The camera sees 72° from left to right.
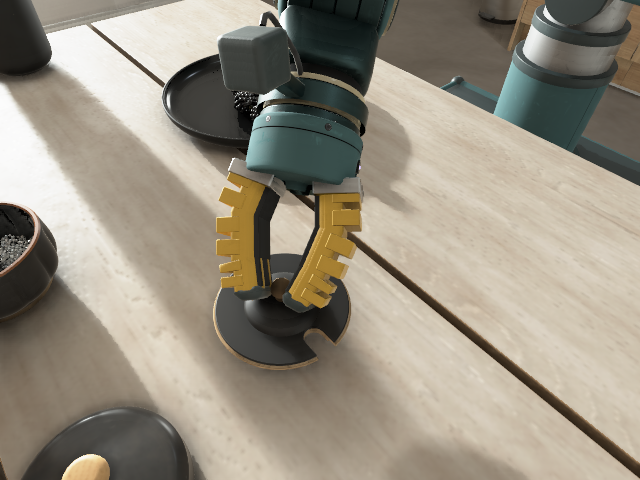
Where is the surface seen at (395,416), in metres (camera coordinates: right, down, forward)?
(0.048, 0.111, 0.277)

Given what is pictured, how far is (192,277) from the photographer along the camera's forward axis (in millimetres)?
349

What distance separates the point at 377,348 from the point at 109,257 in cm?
22.9

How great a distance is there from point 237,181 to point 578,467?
26.3cm

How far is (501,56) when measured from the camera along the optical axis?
2293 mm

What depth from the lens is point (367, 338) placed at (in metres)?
0.315

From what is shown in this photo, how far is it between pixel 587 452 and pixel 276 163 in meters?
0.253

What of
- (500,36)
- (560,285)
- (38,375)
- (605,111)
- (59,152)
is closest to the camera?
(38,375)

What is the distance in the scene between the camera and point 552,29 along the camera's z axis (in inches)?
26.42

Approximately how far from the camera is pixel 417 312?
331mm

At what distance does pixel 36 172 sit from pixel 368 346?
14.45 inches

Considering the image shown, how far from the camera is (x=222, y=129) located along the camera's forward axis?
48.1 cm

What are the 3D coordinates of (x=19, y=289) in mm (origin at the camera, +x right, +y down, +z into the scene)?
(-206, 34, 302)

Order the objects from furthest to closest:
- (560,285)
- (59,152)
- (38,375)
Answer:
(59,152), (560,285), (38,375)

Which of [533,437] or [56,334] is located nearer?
[533,437]

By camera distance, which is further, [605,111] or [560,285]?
[605,111]

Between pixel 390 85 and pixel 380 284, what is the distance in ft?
1.065

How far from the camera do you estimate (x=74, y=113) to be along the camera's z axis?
0.509 metres

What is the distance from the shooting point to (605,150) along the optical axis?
0.878m

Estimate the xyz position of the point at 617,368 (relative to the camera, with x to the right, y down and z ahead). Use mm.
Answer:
(205, 89, 303)

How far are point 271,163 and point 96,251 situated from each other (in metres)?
0.207

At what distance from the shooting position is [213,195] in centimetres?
41.6

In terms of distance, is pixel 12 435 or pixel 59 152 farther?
pixel 59 152
